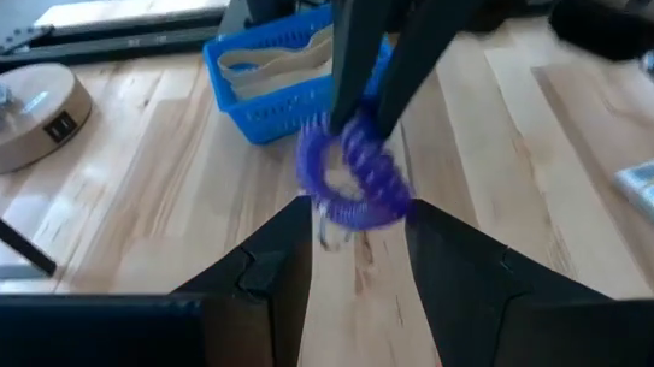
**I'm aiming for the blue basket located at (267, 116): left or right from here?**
left

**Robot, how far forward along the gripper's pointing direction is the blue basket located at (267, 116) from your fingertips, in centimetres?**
22.9

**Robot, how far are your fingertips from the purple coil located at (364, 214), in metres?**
0.009

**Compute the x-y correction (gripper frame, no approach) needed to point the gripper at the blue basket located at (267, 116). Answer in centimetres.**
left 5.8 and down 2.9

